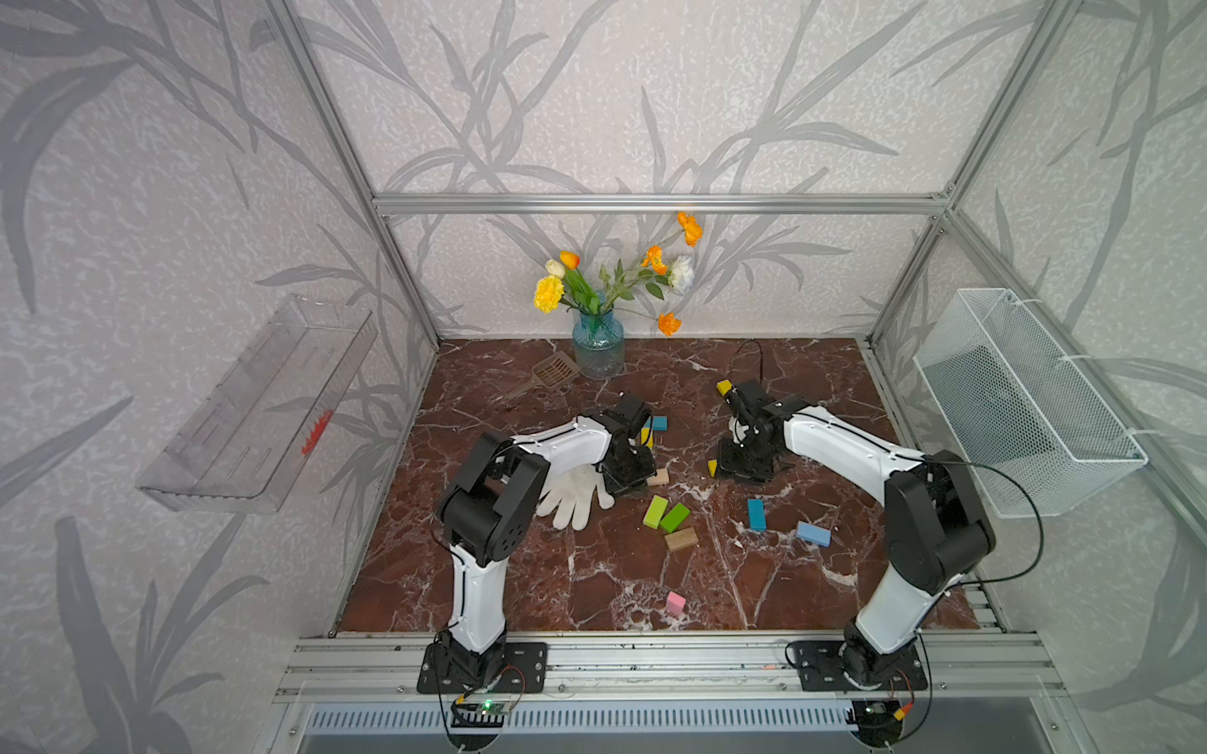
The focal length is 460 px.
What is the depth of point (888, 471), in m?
0.51
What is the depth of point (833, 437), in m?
0.59
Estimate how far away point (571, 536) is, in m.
0.90
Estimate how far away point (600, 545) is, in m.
0.89
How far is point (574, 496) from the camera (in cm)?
94.2
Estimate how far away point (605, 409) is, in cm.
108.8
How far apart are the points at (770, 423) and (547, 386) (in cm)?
60.6
